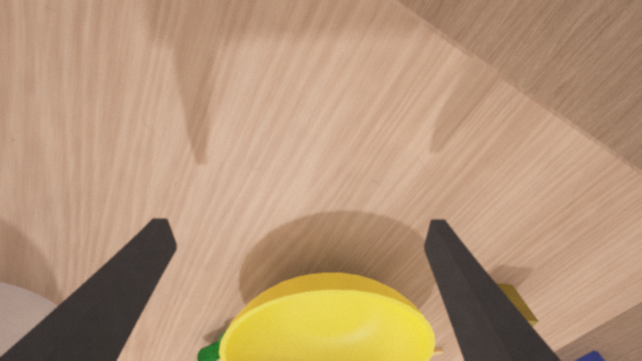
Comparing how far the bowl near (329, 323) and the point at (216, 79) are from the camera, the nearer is the point at (216, 79).
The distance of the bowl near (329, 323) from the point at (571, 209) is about 164 mm.
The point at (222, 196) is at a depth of 146 mm.
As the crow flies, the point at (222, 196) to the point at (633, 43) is 1286 mm.
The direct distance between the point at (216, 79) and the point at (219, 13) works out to 24 mm.
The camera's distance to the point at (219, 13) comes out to 104 mm.
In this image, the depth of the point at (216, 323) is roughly 204 mm.
